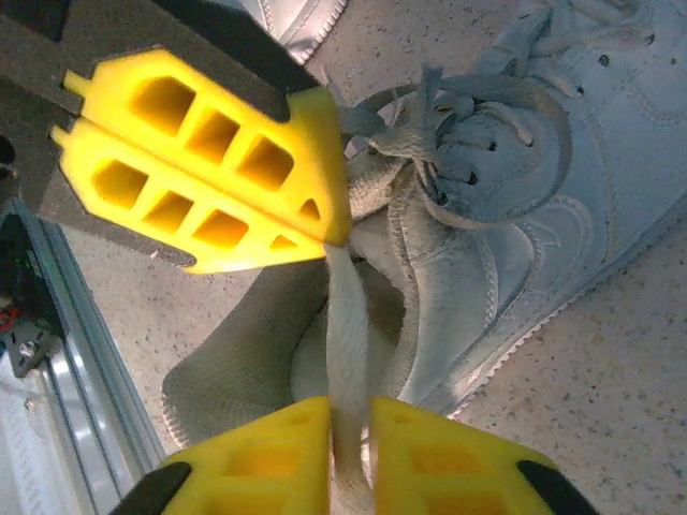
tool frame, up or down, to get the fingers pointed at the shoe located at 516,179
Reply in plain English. Move up.
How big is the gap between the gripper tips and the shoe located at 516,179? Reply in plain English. 8.6 cm from the fingertips.
